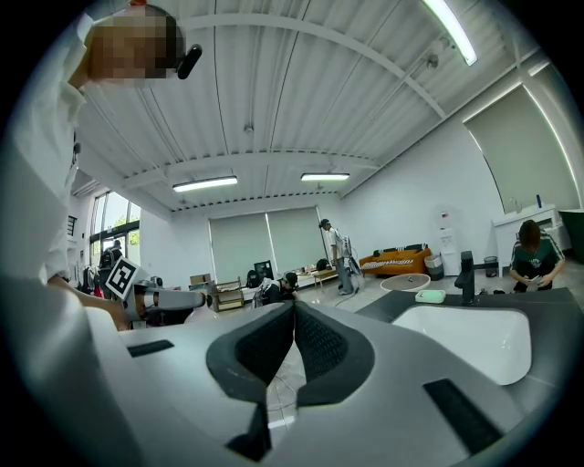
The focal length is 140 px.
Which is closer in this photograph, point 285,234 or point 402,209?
point 402,209

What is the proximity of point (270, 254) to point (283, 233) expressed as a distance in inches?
31.13

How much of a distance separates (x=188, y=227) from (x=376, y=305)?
14.882 ft

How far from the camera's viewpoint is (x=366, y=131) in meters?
1.978

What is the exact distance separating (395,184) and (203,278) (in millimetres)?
5432

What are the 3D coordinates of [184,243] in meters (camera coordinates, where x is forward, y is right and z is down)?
(3.337, -3.152, 0.261)

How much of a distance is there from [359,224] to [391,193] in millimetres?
1498

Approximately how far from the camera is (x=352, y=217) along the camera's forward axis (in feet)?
14.808

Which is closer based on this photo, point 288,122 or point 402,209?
point 288,122

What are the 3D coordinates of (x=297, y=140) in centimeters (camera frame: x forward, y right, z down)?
(204.9, 5.4, -159.9)

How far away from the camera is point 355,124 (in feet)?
5.939

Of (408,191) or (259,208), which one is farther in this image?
(259,208)

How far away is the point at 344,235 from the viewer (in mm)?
4637

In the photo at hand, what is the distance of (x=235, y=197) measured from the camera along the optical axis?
3621mm

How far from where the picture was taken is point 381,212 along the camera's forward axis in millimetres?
3373

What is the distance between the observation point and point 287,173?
3.049m

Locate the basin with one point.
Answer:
(466, 337)

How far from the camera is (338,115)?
1622 millimetres
